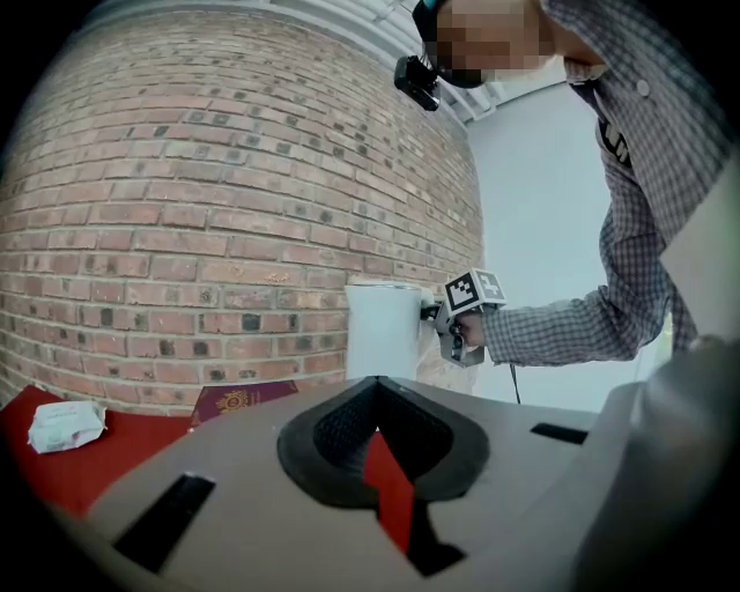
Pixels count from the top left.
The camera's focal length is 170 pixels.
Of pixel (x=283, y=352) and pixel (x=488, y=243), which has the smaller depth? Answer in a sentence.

That's pixel (x=283, y=352).

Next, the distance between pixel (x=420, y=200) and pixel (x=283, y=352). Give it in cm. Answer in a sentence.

It's about 75.1 centimetres.

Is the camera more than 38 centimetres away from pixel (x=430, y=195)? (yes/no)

yes

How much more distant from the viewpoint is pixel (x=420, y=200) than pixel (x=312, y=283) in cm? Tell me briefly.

Just about 24.5 centimetres.

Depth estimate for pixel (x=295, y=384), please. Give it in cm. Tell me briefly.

Close to 41.1 centimetres.

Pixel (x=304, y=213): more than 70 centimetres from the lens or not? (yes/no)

no

